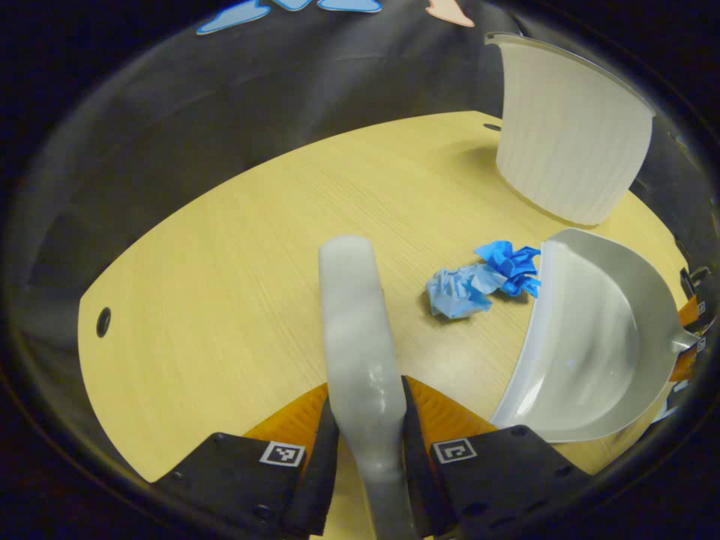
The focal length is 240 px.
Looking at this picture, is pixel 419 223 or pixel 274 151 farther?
pixel 274 151

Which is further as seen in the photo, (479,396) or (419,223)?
(419,223)

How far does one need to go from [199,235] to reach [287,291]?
0.16m

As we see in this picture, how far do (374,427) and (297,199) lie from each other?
0.822 feet

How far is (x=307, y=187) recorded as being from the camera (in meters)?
0.27

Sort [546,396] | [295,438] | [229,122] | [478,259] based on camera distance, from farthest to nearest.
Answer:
[229,122] → [478,259] → [546,396] → [295,438]

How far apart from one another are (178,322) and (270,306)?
0.339 ft

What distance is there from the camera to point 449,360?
14.1cm

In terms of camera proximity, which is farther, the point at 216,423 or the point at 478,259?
the point at 478,259

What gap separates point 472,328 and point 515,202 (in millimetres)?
185

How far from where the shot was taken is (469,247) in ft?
0.63

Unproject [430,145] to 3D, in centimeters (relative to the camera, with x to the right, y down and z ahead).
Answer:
(10.6, -21.8, 31.3)

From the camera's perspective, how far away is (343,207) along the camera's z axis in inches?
9.33

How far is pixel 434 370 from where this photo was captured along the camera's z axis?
139mm

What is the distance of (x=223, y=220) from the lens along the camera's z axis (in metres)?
0.25

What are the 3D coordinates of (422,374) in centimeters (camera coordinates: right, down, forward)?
(4.0, 7.7, 13.8)

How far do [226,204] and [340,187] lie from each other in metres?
0.15

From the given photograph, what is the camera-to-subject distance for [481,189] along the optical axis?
0.792 feet

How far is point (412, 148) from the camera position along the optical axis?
1.010 ft

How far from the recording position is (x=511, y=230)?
201mm

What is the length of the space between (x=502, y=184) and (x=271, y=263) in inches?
11.20

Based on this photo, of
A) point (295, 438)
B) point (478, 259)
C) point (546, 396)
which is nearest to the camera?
point (295, 438)

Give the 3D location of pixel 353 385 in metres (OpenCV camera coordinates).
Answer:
(-0.003, 0.062, 0.101)
